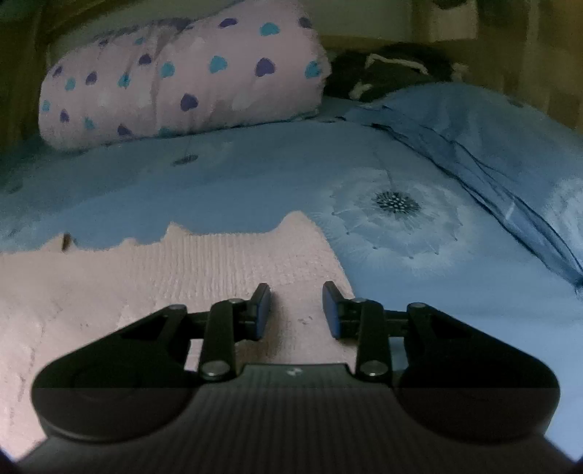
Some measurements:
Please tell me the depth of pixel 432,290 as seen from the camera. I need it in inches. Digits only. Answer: 7.0
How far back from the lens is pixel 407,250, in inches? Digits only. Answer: 8.6
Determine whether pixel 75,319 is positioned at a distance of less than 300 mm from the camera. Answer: yes
